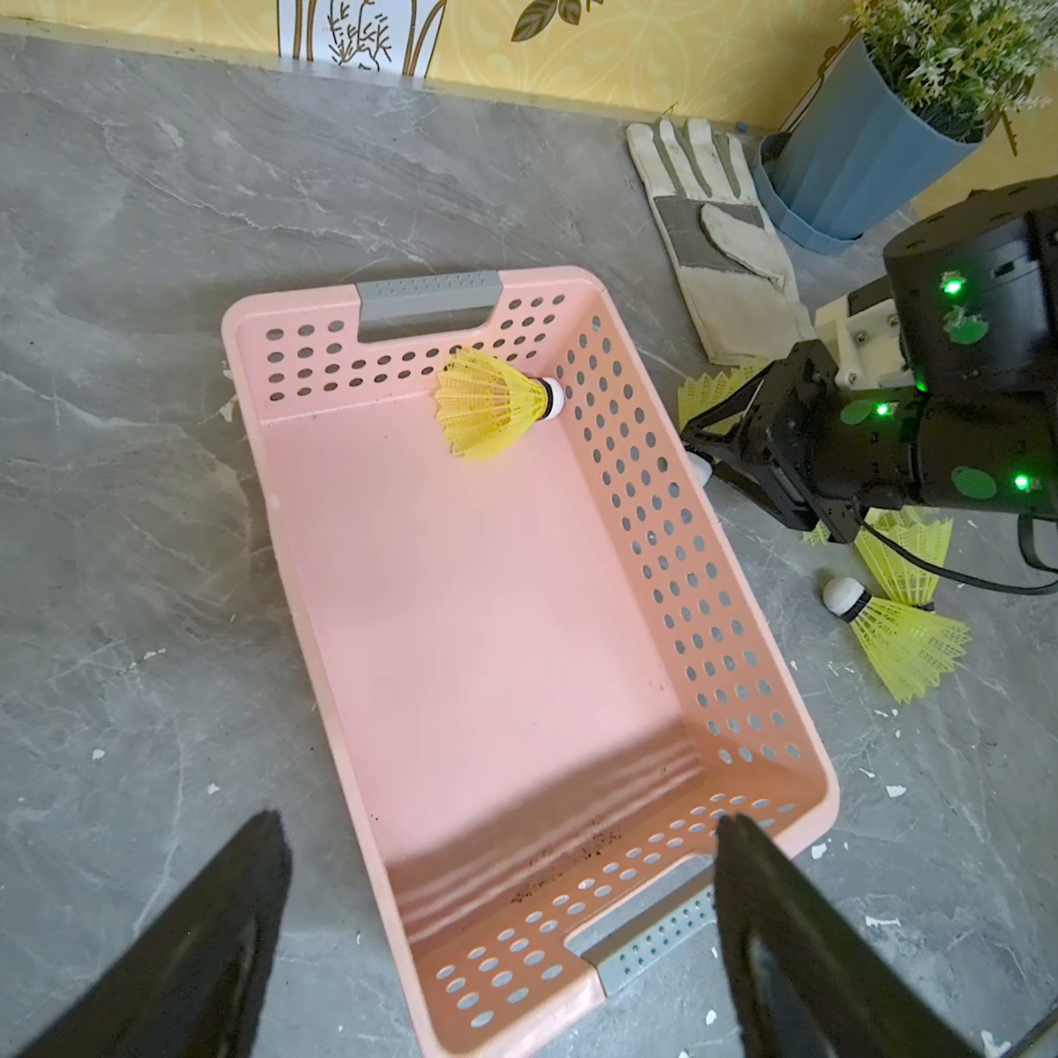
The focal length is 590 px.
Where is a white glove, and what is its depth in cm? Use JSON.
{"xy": [729, 258], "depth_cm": 52.4}
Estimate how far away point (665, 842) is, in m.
0.291
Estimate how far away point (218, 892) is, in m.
0.077
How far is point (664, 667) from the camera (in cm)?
36.0
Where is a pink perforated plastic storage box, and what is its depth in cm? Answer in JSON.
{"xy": [559, 696], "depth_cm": 33.3}
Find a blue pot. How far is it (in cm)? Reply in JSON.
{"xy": [865, 156], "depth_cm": 49.9}
